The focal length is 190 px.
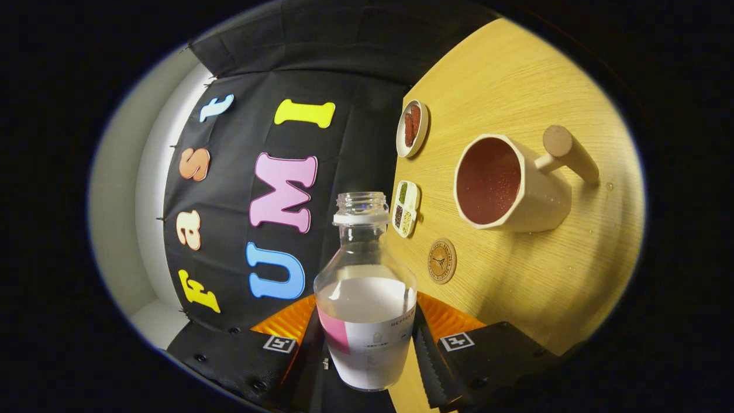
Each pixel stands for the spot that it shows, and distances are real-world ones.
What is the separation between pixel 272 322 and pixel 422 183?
49.2 cm

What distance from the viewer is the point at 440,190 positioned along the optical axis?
410 mm

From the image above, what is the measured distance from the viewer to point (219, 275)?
68.9 cm

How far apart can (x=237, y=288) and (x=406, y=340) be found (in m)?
0.963

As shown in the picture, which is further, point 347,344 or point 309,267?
point 309,267

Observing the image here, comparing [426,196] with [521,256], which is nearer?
[521,256]

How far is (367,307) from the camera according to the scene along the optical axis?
86 millimetres

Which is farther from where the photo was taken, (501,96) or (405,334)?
(501,96)

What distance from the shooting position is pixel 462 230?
1.017ft

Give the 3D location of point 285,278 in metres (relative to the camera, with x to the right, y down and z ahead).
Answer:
(-0.358, 0.355, 0.730)

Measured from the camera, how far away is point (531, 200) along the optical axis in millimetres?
109

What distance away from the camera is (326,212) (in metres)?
0.757

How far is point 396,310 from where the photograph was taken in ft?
0.286

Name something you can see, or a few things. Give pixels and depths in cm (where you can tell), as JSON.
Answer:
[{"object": "cup", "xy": [511, 183], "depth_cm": 19.4}, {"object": "round coaster", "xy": [443, 260], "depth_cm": 33.5}, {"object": "divided tray", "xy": [406, 208], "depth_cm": 53.5}, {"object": "desk", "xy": [517, 72]}, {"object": "small round dish", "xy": [413, 128], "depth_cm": 59.1}]

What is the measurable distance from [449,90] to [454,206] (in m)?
0.399

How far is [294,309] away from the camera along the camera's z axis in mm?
106

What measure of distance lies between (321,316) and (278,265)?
75.5 centimetres

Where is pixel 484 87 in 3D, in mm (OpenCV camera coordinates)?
(252, -303, 276)
